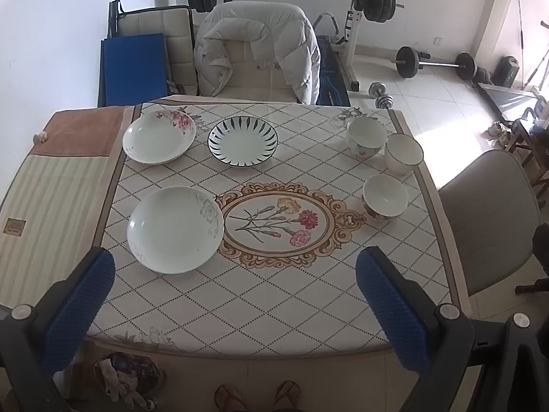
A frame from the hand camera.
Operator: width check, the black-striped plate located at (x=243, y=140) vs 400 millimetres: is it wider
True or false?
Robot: false
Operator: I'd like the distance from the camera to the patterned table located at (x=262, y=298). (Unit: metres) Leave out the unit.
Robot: 0.526
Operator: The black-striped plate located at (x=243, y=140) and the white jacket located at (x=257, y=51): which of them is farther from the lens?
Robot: white jacket
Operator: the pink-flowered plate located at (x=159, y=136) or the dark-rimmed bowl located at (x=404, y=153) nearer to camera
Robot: dark-rimmed bowl
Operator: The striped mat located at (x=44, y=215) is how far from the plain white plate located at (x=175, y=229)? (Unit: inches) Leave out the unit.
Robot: 14.7
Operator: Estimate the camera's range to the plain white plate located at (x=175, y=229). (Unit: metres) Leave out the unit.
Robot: 0.632
